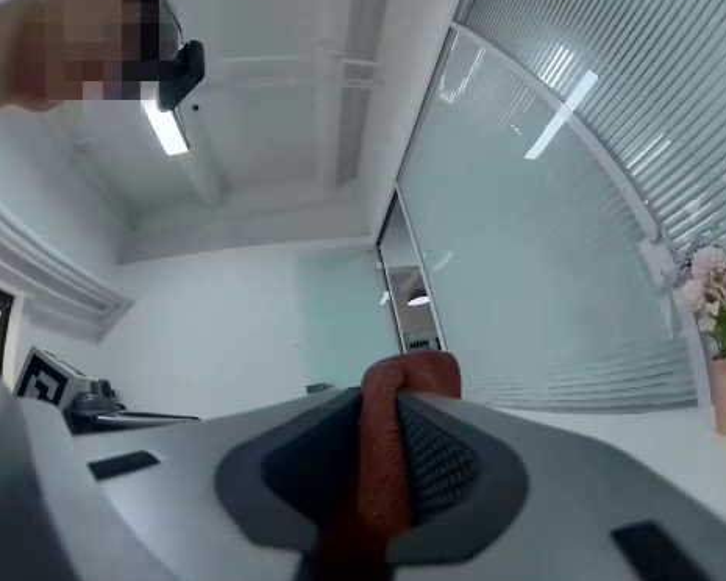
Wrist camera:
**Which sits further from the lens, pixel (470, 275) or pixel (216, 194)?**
pixel (216, 194)

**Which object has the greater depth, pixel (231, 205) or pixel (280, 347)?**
pixel (231, 205)

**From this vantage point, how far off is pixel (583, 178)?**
0.42 meters

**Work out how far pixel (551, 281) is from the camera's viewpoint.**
0.60 meters

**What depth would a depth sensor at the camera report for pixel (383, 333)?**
2.31 meters

